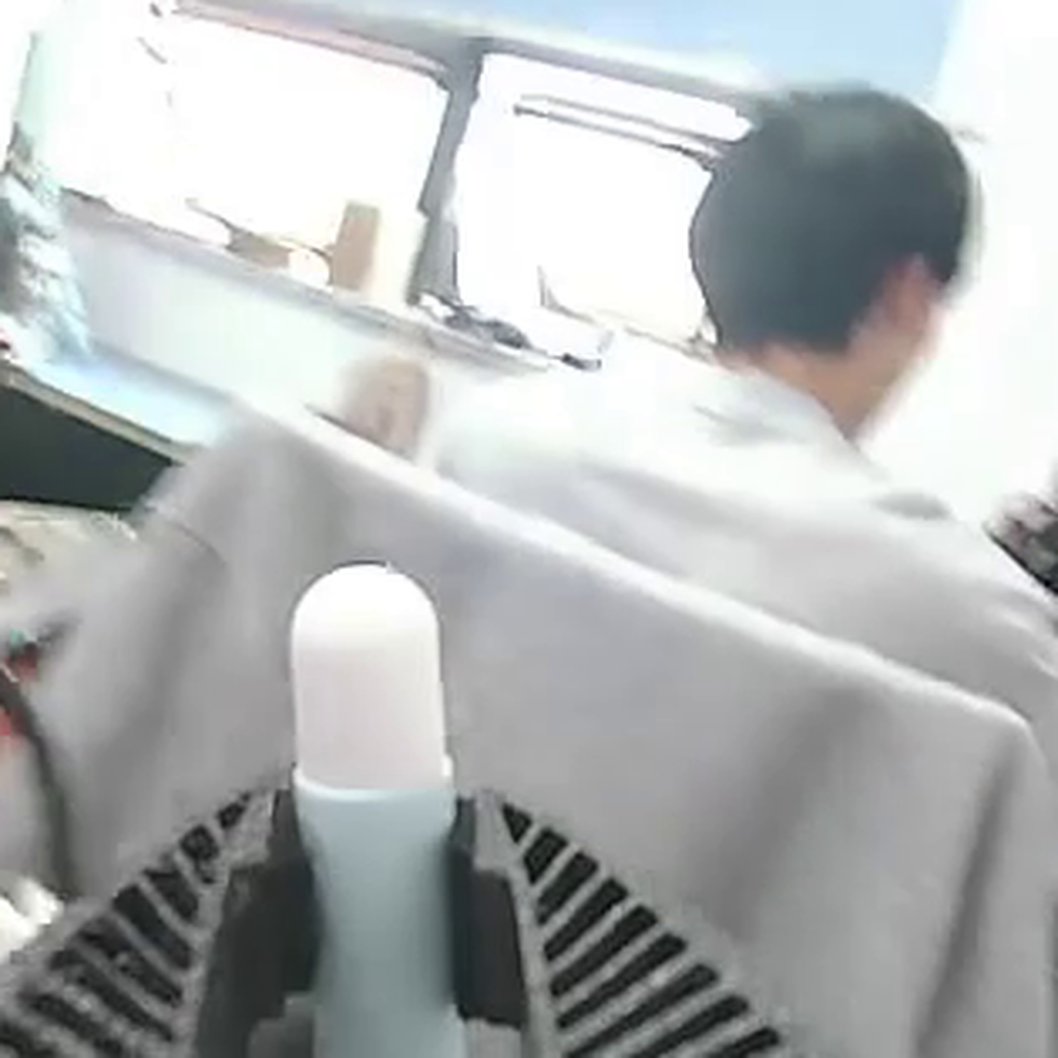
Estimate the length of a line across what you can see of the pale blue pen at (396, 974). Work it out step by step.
Actual span ≈ 1.1 cm
Edge pixels: (316, 979), (446, 972)
Apparent span = √((446 - 316)² + (979 - 972)²) = 130 px
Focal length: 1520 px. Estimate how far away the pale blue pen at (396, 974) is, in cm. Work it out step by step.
Distance from the camera = focal length × actual span / apparent span = 1520 × 1.1 / 130 = 12.9 cm
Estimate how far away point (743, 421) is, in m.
0.968
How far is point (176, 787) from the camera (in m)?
0.916
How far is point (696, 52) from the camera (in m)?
2.760
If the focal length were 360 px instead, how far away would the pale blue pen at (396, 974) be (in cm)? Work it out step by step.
Distance from the camera = focal length × actual span / apparent span = 360 × 1.1 / 130 = 3.0 cm
